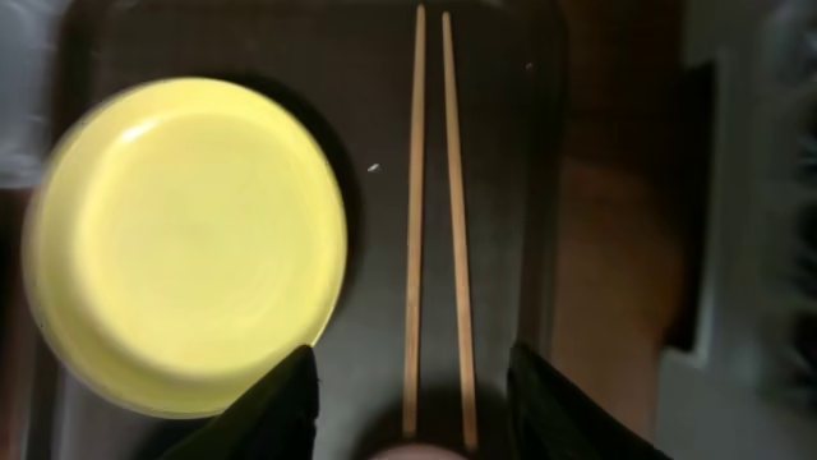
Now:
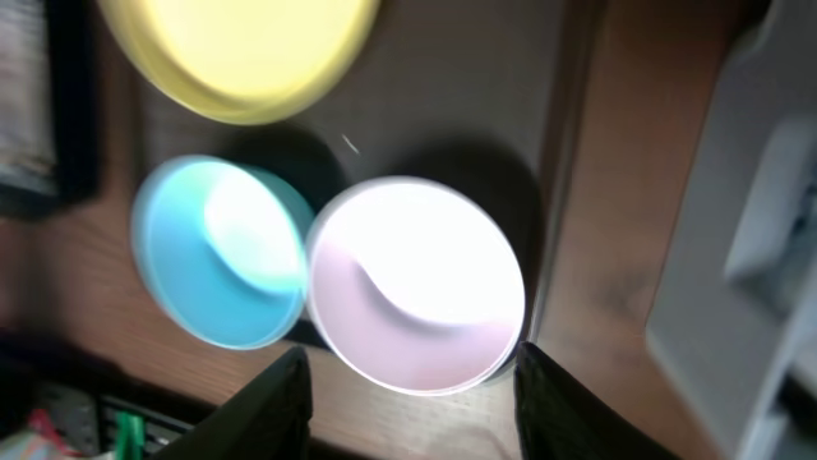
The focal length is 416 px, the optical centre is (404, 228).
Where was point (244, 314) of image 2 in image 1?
out of view
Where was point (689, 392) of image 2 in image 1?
out of view
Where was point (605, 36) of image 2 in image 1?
[558, 324]
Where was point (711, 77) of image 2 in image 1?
[652, 362]
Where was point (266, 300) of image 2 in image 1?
out of view
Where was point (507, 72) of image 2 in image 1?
[471, 355]
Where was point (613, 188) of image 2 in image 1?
out of view
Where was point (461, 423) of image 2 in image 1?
out of view
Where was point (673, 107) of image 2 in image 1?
[625, 388]
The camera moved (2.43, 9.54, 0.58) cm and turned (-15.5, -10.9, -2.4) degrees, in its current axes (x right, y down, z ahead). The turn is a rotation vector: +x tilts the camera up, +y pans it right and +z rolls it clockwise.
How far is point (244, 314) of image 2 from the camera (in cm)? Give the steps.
Match in image 1: out of view, so can't triangulate
Depth by eye ~ 29.0 cm
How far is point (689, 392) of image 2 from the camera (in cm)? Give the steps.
Match in image 1: out of view, so can't triangulate
Depth by eye ~ 18.1 cm
